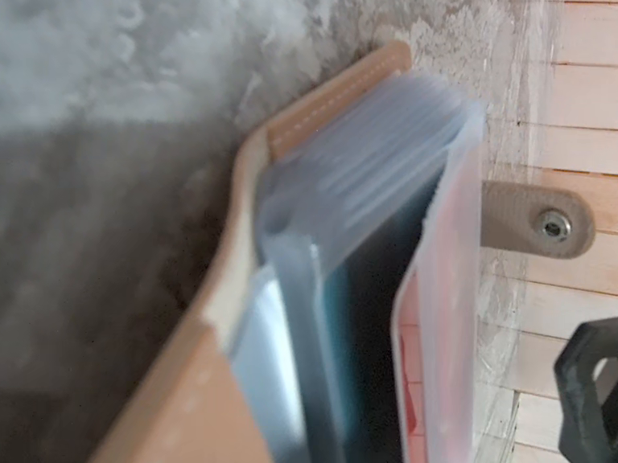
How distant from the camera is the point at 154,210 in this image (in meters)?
0.074

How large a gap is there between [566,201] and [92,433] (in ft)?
0.399

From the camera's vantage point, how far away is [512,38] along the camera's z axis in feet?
0.931

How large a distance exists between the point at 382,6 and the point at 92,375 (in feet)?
0.312

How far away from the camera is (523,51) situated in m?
0.319

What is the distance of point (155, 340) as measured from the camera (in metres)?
0.076

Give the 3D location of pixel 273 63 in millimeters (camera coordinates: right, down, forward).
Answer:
(-5, -25, 91)

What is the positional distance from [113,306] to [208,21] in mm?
37

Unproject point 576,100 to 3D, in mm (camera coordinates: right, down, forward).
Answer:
(328, -150, 610)

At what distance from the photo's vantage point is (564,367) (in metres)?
0.133

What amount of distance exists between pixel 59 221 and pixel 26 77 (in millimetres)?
14

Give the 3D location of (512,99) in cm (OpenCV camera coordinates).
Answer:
(12.5, -7.5, 31.2)

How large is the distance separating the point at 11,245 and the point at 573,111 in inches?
26.48

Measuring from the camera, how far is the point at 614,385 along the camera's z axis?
17.0 centimetres

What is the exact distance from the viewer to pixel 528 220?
14.4 centimetres

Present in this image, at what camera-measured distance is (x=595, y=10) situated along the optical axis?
589 mm

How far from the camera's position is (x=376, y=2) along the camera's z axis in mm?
123
